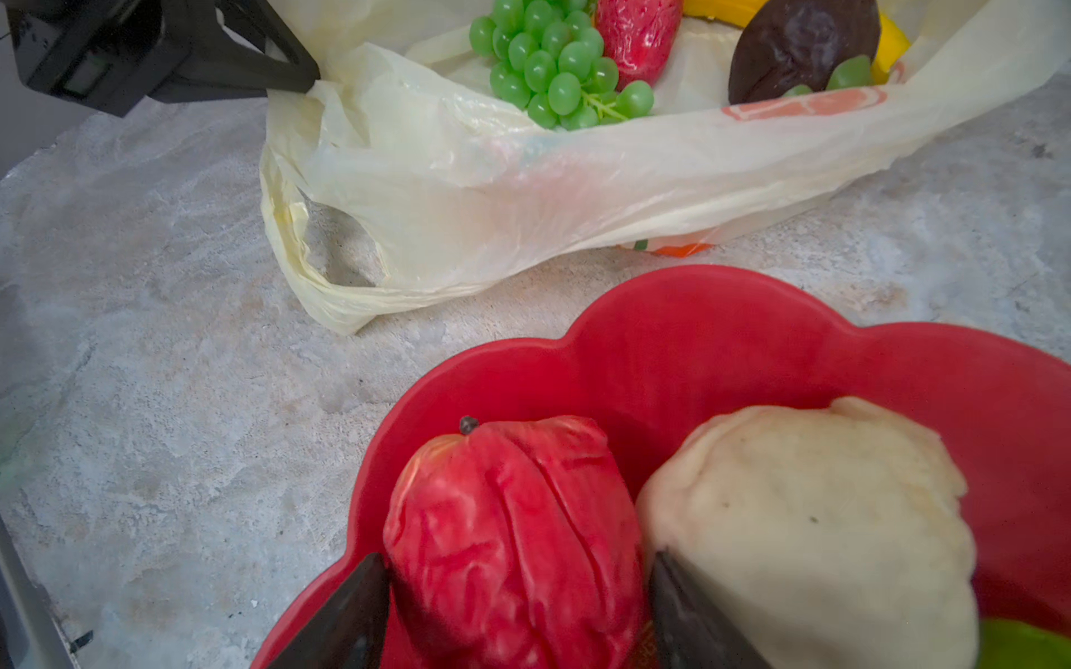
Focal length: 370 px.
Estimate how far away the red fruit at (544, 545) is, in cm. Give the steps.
True size ≈ 5.9 cm
Edges: (388, 558), (641, 538)
Size in the image = √((641 − 388)² + (558 − 538)²) = 254 px
Distance = focal length × true size / size in the image = 370 × 5.9 / 254 = 8.6 cm
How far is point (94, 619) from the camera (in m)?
0.163
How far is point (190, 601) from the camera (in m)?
0.160
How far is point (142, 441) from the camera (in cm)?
19.5
